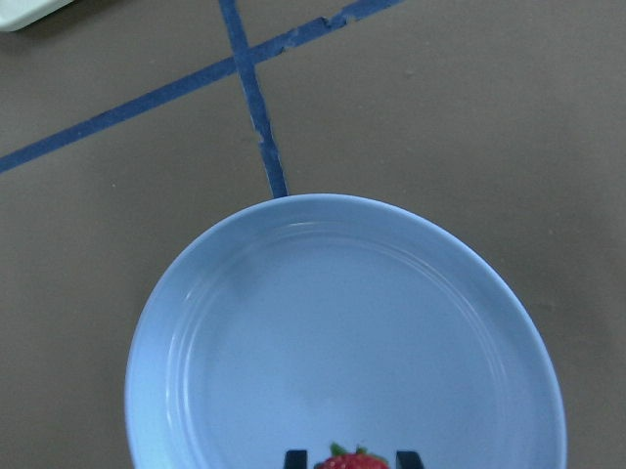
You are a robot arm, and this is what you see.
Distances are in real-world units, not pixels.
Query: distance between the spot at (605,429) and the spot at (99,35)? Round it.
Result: about 34 cm
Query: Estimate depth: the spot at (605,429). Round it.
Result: about 19 cm
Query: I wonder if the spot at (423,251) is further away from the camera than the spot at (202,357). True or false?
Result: false
